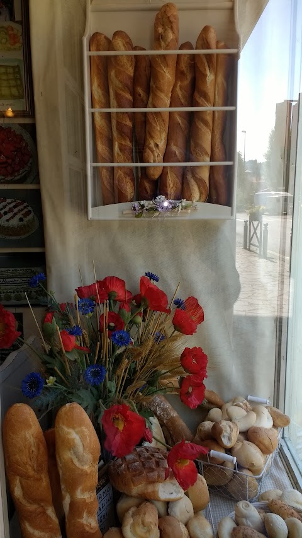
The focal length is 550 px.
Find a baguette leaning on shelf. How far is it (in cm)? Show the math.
Pixel: (201, 119)
Edges: (195, 201), (209, 26)
Apparent span = √((209 − 195)² + (201 − 26)²) = 176 px
True span ≈ 55.0 cm
Depth = focal length × true span / apparent span = 550 × 55.0 / 176 = 171.9 cm
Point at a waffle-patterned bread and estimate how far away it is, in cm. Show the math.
Pixel: (145, 475)
Edges: (111, 462), (183, 491)
Apparent span = √((183 − 111)² + (491 − 462)²) = 78 px
True span ≈ 20.7 cm
Depth = focal length × true span / apparent span = 550 × 20.7 / 78 = 146.0 cm
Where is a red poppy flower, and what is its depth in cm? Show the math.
Pixel: (122, 429)
Edges: (121, 456), (123, 403)
Apparent span = √((123 − 121)² + (456 − 403)²) = 53 px
True span ≈ 13.3 cm
Depth = focal length × true span / apparent span = 550 × 13.3 / 53 = 138.0 cm
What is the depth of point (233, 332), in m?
1.952
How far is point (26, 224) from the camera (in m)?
1.881
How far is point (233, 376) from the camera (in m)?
1.967
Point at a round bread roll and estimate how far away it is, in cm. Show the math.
Pixel: (199, 494)
Edges: (197, 511), (199, 474)
Apparent span = √((199 − 197)² + (511 − 474)²) = 37 px
True span ≈ 10.4 cm
Depth = focal length × true span / apparent span = 550 × 10.4 / 37 = 154.6 cm
